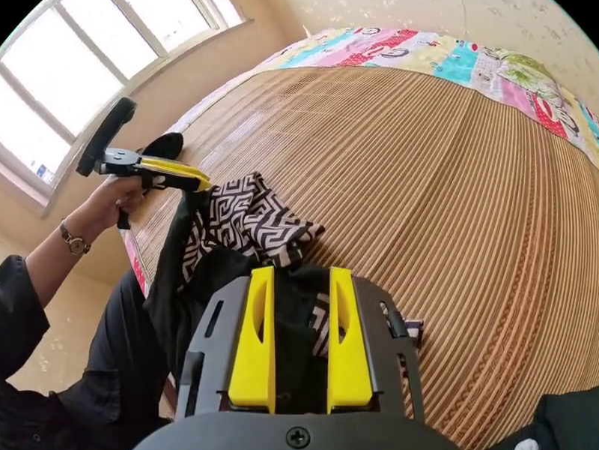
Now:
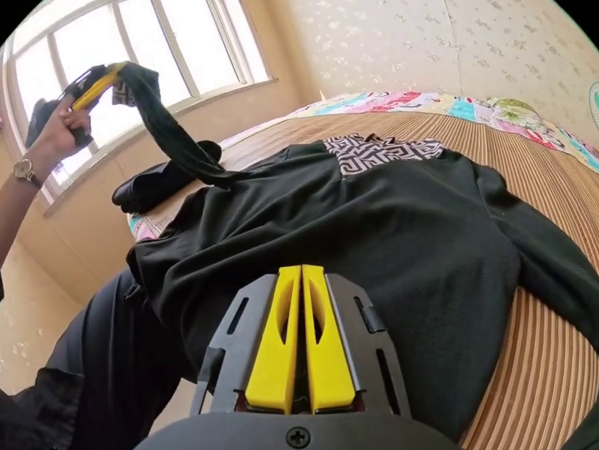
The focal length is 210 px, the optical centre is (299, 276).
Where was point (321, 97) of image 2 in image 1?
[305, 33]
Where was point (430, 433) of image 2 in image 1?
on the gripper
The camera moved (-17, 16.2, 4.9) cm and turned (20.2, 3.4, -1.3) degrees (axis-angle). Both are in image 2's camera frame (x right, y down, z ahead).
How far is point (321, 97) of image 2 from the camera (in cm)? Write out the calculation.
In image 1: (305, 33)
Lens distortion: too large to triangulate
Depth: about 139.7 cm
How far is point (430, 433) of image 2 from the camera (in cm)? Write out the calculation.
In image 1: it moves with the camera, so can't triangulate
Depth: about 4.2 cm
